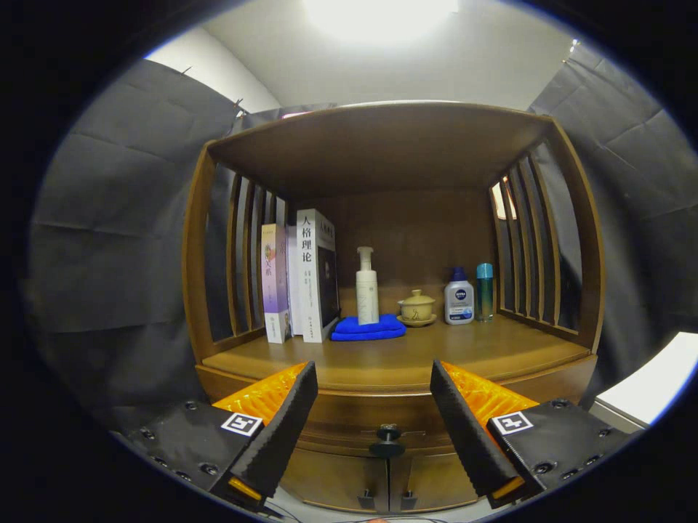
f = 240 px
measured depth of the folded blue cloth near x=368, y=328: 402 millimeters
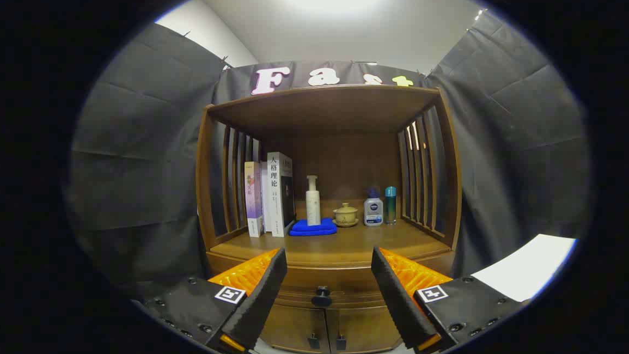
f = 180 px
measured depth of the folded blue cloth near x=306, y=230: 477 millimeters
